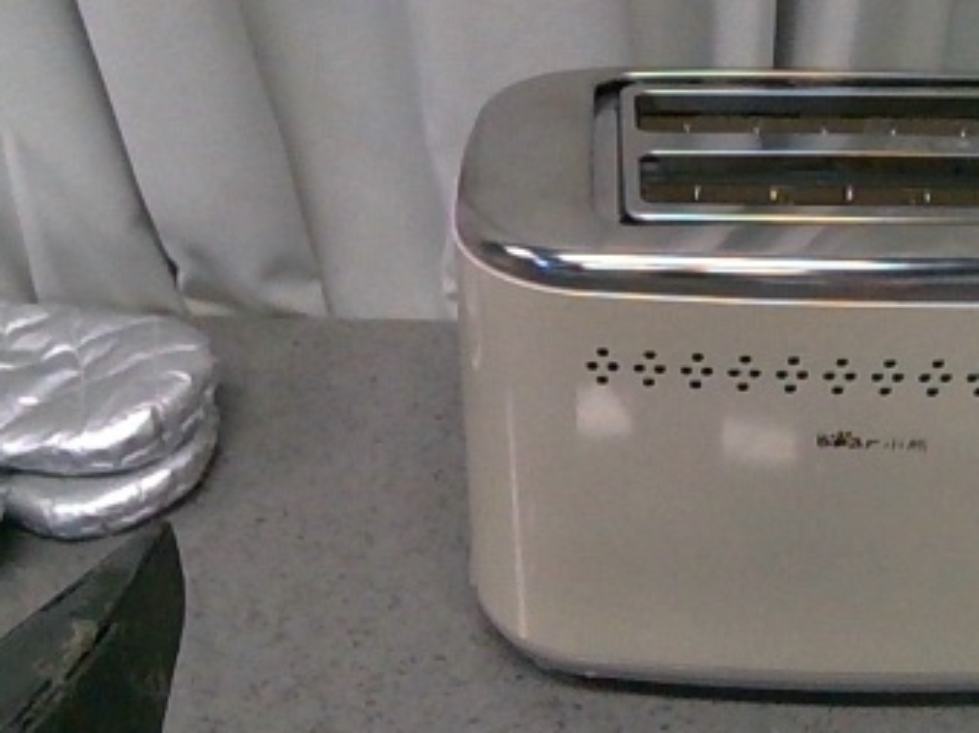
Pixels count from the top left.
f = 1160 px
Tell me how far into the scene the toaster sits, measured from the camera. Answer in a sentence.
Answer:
The toaster is at a depth of 13 inches.
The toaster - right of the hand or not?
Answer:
Yes
